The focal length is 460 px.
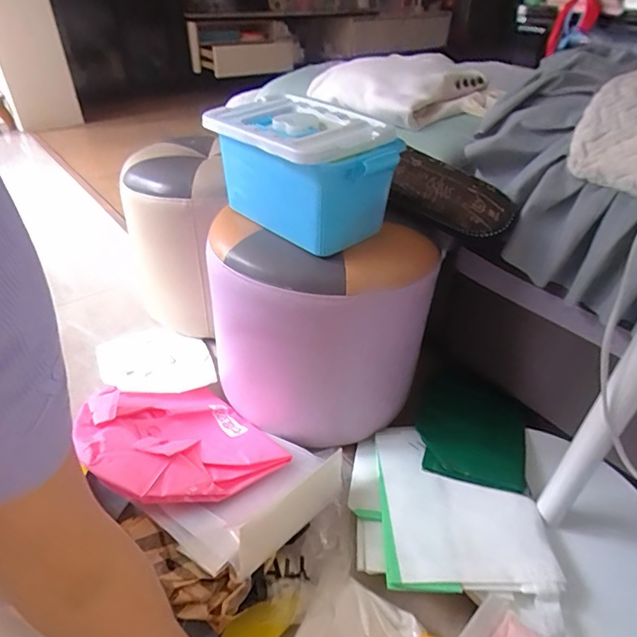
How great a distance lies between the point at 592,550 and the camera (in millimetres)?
628

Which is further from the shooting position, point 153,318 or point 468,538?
point 153,318

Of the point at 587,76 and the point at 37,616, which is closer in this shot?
the point at 37,616

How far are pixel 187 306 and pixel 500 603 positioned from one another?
29.43 inches

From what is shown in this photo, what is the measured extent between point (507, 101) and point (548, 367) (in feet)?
1.351

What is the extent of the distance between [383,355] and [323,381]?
3.76 inches

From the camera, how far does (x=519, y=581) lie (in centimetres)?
56.5

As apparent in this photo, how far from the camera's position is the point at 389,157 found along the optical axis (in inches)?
22.27

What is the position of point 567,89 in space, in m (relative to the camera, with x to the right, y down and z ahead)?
(0.311, -0.286, 0.573)

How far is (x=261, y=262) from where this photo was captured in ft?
2.107

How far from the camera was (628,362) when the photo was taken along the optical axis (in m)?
0.521

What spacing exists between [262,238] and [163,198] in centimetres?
28.5

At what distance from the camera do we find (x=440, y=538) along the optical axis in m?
0.602

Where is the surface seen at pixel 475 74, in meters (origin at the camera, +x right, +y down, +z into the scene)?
(0.296, -0.460, 0.867)

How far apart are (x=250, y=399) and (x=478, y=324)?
42.6 cm

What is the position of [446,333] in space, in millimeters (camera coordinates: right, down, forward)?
(250, 28, 894)

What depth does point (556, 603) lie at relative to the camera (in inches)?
21.66

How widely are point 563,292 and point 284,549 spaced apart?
0.533 metres

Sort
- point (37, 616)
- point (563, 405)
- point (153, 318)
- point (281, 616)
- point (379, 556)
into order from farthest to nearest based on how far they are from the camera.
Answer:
point (153, 318), point (563, 405), point (379, 556), point (281, 616), point (37, 616)

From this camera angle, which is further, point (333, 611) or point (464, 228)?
point (464, 228)

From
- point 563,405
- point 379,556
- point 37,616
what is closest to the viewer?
point 37,616

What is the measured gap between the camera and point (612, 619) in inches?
22.33

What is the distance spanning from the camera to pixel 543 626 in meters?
0.538
